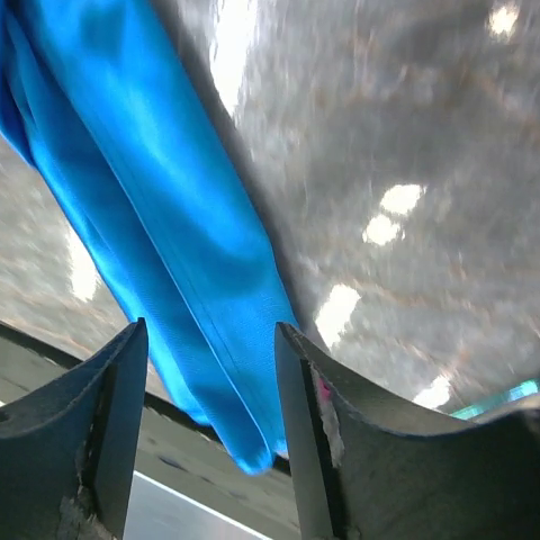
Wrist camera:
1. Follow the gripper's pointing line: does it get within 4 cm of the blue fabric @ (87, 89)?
no
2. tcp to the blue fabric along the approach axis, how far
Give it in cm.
around 7.7 cm
